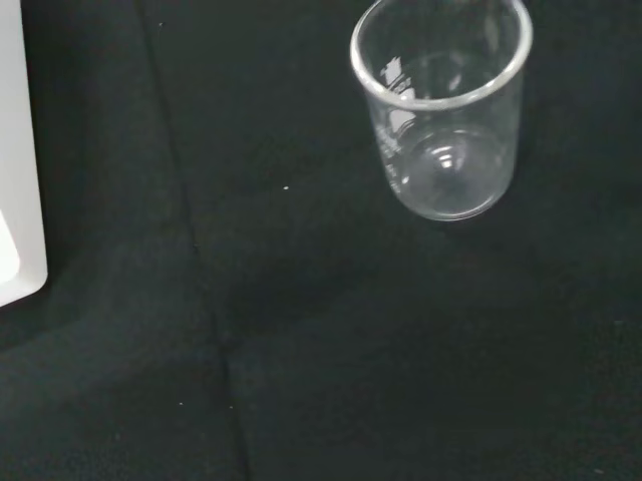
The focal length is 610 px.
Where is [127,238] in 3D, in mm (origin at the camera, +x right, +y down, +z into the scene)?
(-86, -1, 272)

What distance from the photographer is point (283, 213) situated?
0.859 feet

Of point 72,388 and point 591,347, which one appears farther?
point 72,388

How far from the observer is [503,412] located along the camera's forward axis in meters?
0.207

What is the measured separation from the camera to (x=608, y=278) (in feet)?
0.726

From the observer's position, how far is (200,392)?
23.2 cm

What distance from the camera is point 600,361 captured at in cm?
20.9

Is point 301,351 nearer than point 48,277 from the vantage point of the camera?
Yes

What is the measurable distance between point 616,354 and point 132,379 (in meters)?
0.176

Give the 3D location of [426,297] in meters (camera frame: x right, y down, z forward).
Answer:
(0.039, 0.021, 0.231)

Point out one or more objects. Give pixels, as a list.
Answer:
- beaker (441, 110)

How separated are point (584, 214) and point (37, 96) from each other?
0.897ft

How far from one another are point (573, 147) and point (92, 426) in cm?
21.7

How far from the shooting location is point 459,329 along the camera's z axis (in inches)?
8.78

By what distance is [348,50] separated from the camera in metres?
0.298

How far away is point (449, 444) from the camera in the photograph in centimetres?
20.6

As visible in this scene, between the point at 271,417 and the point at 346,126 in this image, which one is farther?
the point at 346,126

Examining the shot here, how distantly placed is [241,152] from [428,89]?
94 millimetres
